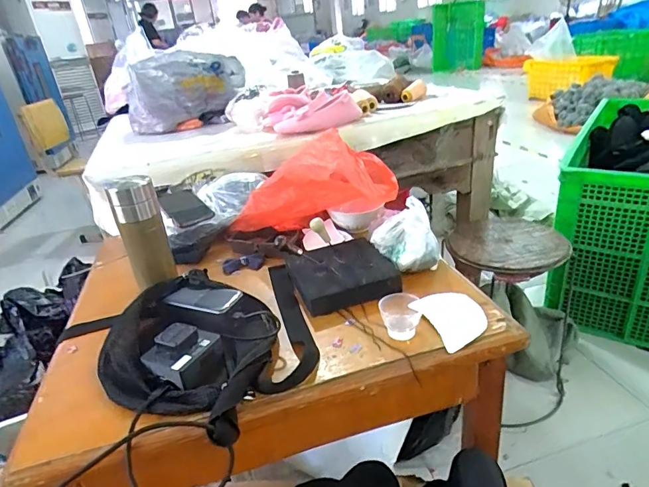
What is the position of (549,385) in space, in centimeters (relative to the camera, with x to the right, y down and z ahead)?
(61.3, 38.6, 118.4)

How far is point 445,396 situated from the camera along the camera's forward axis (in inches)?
23.23

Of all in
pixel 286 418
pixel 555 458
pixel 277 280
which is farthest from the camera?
pixel 555 458

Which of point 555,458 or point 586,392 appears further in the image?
point 586,392

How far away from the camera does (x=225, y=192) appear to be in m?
0.918

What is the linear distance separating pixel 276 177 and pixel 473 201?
0.727 metres

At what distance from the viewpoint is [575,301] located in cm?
132.9

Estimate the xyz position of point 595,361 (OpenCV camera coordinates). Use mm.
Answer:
(775, 339, 1243)

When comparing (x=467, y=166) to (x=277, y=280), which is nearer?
(x=277, y=280)

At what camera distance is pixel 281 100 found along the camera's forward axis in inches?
42.71

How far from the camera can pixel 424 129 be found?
1131mm

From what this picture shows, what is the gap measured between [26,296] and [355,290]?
1511 millimetres

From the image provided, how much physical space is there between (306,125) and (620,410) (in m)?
1.067

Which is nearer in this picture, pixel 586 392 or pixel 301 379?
pixel 301 379

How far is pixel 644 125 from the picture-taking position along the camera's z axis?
1.505 m

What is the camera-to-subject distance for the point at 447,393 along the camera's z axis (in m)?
0.588

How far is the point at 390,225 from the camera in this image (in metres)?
0.670

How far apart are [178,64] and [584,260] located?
1.273m

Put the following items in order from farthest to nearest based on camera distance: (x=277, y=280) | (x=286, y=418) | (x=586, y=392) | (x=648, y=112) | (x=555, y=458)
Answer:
1. (x=648, y=112)
2. (x=586, y=392)
3. (x=555, y=458)
4. (x=277, y=280)
5. (x=286, y=418)

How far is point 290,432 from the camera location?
53.2 cm

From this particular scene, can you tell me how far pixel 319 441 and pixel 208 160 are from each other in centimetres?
65.5

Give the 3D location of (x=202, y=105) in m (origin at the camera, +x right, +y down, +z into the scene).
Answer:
(-0.348, -0.393, 1.236)

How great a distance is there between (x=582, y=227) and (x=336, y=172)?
0.867 meters
